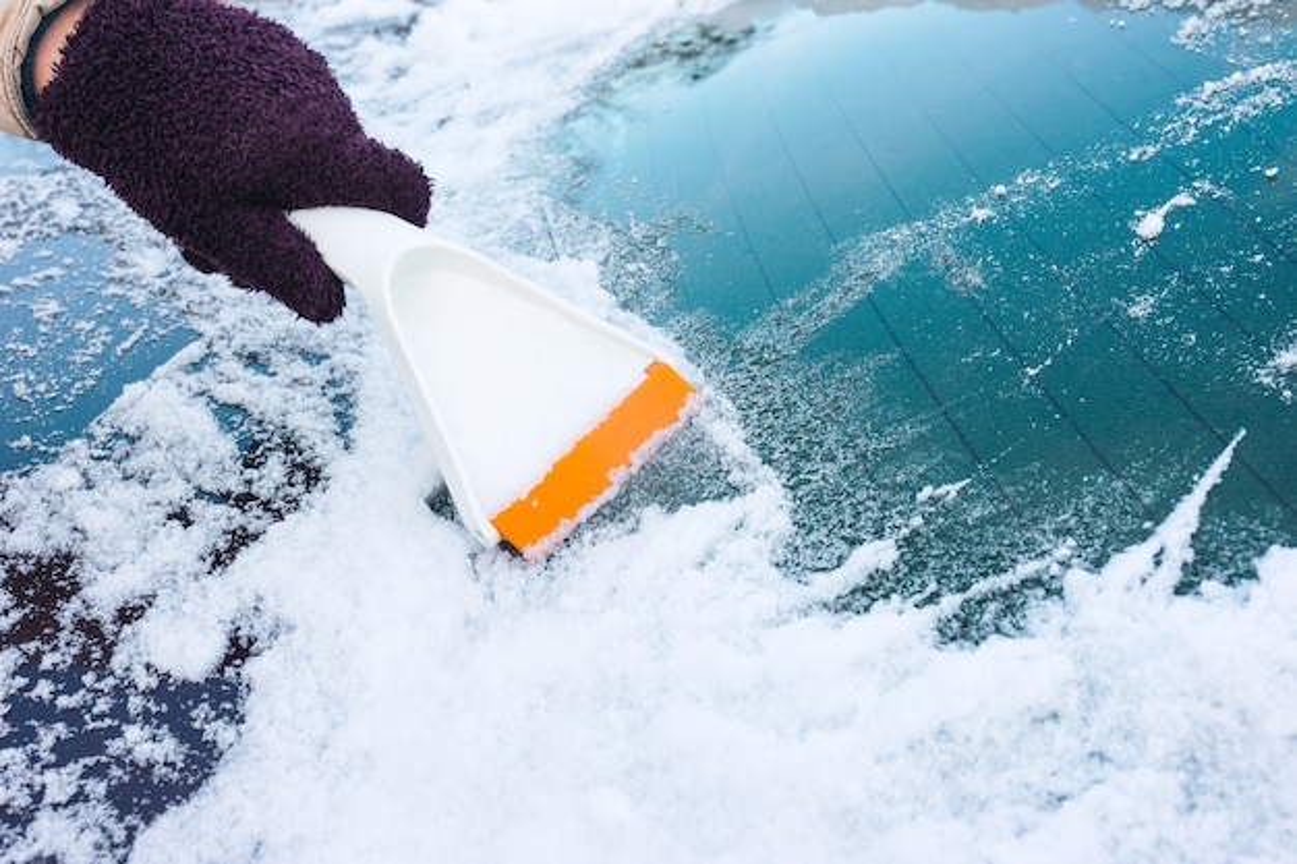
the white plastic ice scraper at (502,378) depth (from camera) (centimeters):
40.4
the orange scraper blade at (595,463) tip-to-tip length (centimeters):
9.3
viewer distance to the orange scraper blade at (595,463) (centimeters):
39.8
